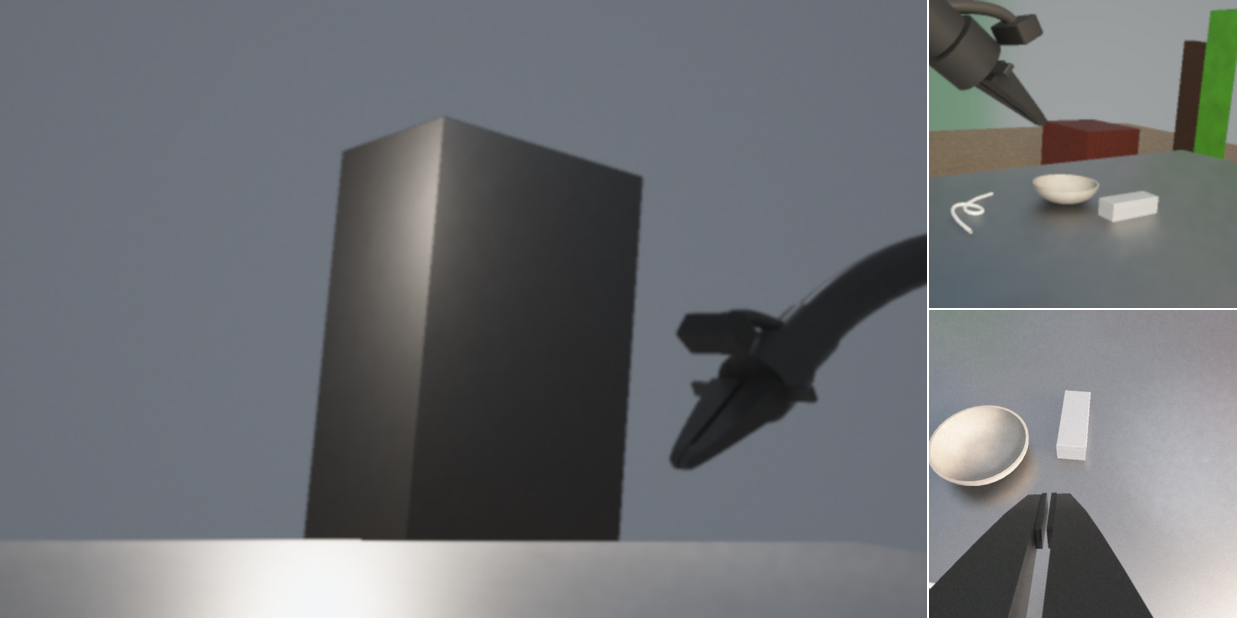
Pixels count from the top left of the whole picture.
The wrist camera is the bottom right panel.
the bowl at (978, 445) L/R of the fingertips = Left.
forward gap from the jaw tips along the tool axis to the bowl at (978, 445) = 7.6in.
the block at (1073, 426) camera distance = 11.0in.
the block at (1073, 426) L/R of the fingertips = Right.
